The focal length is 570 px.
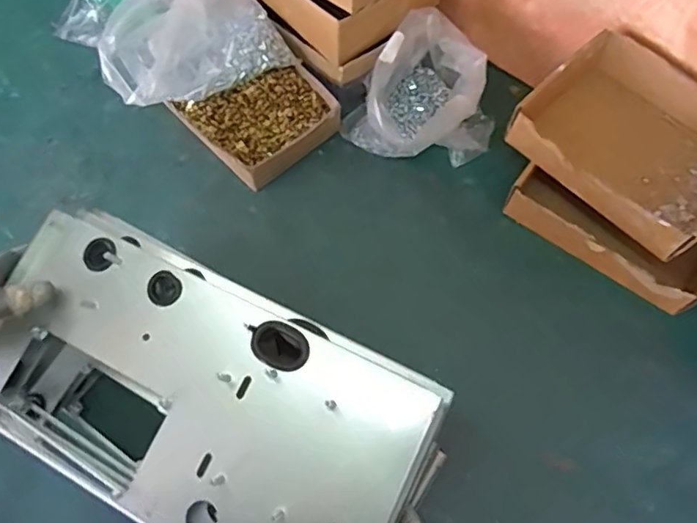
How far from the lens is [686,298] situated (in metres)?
0.591

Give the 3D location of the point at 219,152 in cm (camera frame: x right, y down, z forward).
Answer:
(-14.8, -12.5, 64.9)

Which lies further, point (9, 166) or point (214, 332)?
point (9, 166)

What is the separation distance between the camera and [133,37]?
655mm

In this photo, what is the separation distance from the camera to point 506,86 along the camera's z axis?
774 mm

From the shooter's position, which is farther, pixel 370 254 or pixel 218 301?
pixel 370 254

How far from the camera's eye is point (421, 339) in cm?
63.9

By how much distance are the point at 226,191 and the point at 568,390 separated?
42.9 cm

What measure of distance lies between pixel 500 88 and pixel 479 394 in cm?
41.8

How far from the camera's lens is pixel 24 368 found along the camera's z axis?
476 mm

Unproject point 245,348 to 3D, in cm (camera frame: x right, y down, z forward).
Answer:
(-7.9, 6.6, 43.9)

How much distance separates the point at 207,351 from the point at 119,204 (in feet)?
1.024

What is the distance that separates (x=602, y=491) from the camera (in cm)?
54.5

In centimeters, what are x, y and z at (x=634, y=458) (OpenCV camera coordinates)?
(26.8, 18.5, 55.3)

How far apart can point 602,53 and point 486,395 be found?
40.9 centimetres

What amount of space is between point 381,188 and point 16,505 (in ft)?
1.609

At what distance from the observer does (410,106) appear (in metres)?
0.722

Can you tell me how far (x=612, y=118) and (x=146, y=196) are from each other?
545 millimetres

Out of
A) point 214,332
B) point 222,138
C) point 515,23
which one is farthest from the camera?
point 515,23

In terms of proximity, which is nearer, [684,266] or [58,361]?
[58,361]

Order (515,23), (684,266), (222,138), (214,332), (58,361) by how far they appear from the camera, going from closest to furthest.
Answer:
(214,332), (58,361), (684,266), (222,138), (515,23)

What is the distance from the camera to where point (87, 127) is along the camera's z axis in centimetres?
71.6

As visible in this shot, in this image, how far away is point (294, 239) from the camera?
2.177 feet
